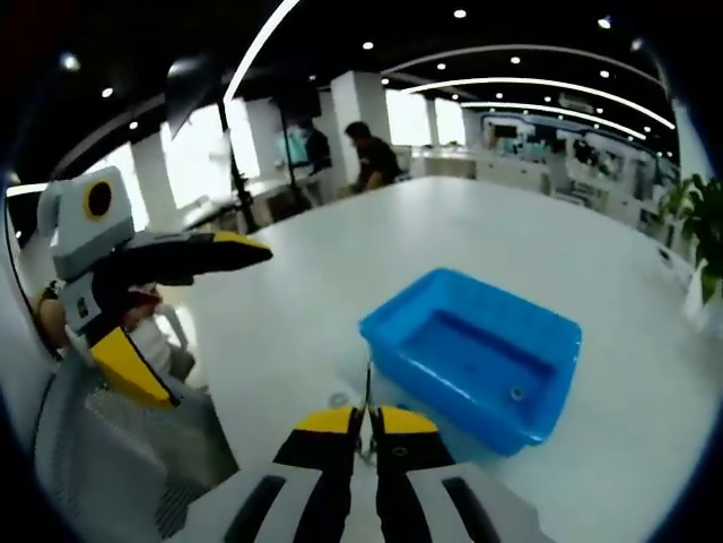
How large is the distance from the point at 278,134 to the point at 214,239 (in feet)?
6.82

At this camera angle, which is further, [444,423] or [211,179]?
[211,179]

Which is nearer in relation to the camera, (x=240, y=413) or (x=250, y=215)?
(x=240, y=413)

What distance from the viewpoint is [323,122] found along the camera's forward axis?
3.64 m

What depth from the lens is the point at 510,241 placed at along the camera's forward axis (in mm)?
405

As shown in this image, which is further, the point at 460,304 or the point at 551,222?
the point at 551,222

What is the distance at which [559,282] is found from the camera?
0.28 metres

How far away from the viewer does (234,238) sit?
6.21 inches

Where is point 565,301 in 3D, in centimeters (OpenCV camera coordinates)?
(27.6, 1.5, 24.3)

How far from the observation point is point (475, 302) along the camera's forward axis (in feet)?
0.75

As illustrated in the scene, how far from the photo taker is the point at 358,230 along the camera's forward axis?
541 mm

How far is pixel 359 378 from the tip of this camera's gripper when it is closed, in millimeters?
92

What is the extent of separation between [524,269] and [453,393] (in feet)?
0.93

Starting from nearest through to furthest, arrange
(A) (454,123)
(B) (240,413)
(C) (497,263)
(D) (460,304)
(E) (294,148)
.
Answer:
(B) (240,413)
(D) (460,304)
(C) (497,263)
(E) (294,148)
(A) (454,123)

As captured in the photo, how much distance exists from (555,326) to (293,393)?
25.1 centimetres

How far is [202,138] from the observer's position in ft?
8.77

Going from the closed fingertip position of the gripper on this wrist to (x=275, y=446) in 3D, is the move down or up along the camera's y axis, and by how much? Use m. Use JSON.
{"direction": "down", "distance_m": 0.069}

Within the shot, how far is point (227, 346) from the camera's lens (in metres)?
0.27

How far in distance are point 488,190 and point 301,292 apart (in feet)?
2.68

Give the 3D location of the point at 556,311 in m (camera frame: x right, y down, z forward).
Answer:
(0.245, 0.027, 0.233)

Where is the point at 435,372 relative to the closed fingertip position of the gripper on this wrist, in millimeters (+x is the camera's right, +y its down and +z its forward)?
(45, -6, 27)

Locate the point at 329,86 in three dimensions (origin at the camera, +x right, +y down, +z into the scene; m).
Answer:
(-0.668, -3.916, 3.322)

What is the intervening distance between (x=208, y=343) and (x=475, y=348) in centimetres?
33.6

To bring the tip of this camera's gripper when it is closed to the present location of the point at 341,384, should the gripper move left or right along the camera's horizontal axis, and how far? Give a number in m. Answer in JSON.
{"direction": "left", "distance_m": 0.025}

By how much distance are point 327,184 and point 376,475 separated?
2447mm

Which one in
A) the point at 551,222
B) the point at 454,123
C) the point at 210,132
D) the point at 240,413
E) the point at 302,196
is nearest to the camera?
the point at 240,413

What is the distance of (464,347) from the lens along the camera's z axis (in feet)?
0.72
